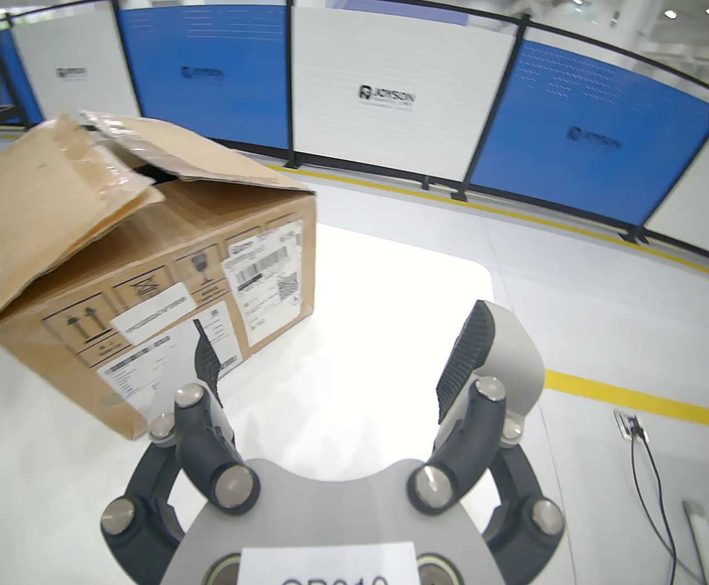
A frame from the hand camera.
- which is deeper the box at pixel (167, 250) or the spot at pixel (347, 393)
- Probably the spot at pixel (347, 393).
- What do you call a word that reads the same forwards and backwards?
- A palindrome
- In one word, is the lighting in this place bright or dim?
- Bright
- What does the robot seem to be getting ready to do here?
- Possibly handling or unpacking a package
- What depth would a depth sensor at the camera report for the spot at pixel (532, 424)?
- The camera is 0.90 m from the spot at pixel (532, 424).
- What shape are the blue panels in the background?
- They are roughly rectangular.
